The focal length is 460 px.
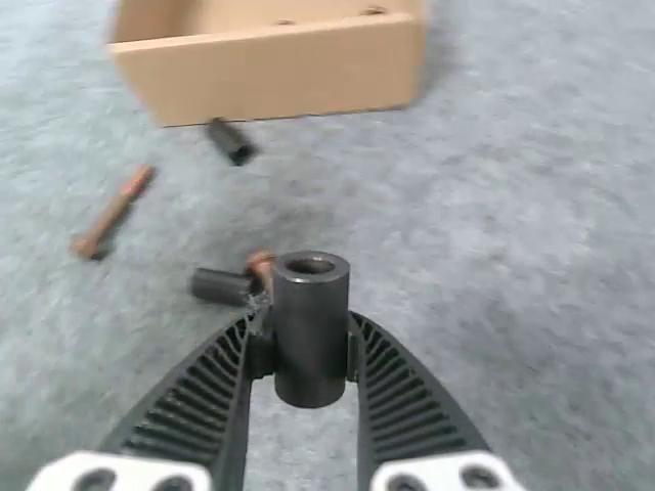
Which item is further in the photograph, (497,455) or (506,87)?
(506,87)

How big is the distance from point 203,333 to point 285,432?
0.236 feet

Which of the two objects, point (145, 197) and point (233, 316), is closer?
point (233, 316)

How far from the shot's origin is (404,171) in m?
0.294

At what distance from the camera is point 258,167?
12.21 inches

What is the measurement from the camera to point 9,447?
0.789 ft

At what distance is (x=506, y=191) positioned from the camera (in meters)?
0.278

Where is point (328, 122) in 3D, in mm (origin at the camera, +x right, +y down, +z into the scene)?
(-7, -86, 322)

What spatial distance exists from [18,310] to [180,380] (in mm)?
243

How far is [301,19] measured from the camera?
375mm

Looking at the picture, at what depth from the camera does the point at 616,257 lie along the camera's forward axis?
0.251 m

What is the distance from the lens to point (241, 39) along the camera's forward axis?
0.268m

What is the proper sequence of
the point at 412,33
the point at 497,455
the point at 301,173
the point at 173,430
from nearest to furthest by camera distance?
the point at 173,430 < the point at 497,455 < the point at 412,33 < the point at 301,173

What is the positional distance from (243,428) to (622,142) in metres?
0.290

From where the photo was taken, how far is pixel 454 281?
0.256m

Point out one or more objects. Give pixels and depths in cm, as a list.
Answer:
- black sleeve (310, 297): 11.0 cm

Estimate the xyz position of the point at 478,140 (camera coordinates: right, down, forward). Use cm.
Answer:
(9.1, -6.8, 29.9)

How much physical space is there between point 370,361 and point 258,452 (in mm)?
145
